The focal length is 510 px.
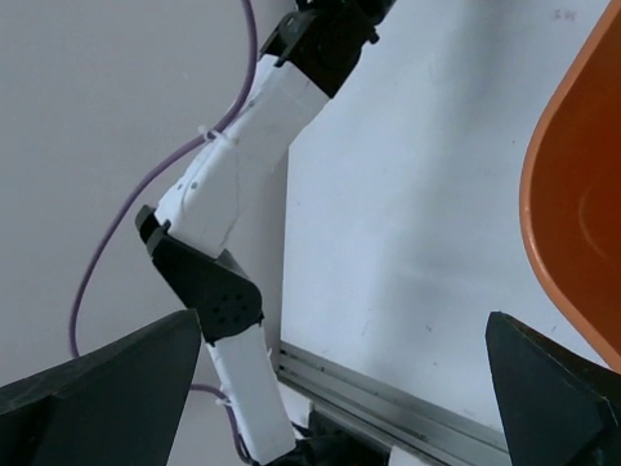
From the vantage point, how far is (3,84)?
77.5cm

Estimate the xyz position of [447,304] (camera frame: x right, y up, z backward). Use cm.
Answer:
(14.9, -7.8, -53.5)

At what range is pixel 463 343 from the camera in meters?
0.512

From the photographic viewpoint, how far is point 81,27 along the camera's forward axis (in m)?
0.819

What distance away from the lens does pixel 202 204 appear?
450mm

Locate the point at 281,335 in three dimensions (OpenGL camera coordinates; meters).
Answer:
(-0.050, -0.183, -0.907)

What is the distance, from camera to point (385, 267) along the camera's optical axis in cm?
63.8

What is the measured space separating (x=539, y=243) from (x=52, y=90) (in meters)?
0.776

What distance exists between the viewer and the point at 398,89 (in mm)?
634

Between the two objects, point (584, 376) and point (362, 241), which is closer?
point (584, 376)

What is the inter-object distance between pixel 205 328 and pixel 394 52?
16.30 inches

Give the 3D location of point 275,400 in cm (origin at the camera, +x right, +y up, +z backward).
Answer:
(-3.9, -18.9, -56.6)

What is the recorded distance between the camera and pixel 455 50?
1.787 feet

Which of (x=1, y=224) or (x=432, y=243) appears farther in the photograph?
(x=1, y=224)

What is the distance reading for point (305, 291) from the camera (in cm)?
83.0

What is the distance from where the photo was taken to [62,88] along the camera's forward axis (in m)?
0.807

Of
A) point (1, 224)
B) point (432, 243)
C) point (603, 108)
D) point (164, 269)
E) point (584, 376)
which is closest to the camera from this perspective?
point (584, 376)

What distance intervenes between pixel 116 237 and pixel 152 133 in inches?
7.08

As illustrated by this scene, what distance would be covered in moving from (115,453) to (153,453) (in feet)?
0.062

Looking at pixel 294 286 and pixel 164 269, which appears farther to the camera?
pixel 294 286

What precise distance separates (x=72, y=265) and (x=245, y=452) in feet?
1.371

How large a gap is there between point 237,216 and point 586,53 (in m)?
0.315

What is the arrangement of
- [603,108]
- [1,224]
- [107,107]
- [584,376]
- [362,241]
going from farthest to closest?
[107,107] > [1,224] > [362,241] > [603,108] > [584,376]
